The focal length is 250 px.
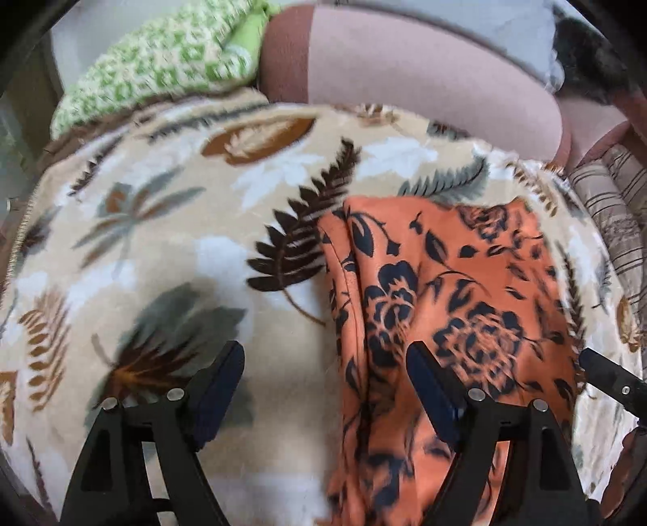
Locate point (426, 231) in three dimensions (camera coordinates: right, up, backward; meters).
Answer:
(0.076, 0.034, -0.168)

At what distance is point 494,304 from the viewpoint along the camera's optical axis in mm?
147

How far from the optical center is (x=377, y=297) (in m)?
0.138

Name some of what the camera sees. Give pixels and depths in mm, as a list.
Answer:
- leaf-print blanket [162,243]: 198 mm
- orange floral cloth [445,283]: 148 mm

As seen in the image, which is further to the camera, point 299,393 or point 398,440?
point 299,393

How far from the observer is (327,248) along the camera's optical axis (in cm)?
15.8

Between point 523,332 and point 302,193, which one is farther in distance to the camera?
point 302,193

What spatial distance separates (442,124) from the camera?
14.04 inches

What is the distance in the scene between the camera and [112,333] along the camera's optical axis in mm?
151

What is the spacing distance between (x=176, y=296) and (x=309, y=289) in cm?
10.9

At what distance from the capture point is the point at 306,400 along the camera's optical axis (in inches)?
5.95

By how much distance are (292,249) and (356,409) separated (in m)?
0.137

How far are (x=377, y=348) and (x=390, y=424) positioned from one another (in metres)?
0.042

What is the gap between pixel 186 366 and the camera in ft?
0.503

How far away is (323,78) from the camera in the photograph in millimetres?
337

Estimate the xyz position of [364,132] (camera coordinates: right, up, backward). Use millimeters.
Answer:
(60, 205, -305)

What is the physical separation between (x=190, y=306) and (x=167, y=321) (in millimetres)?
24

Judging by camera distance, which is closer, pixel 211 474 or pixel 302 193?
pixel 211 474
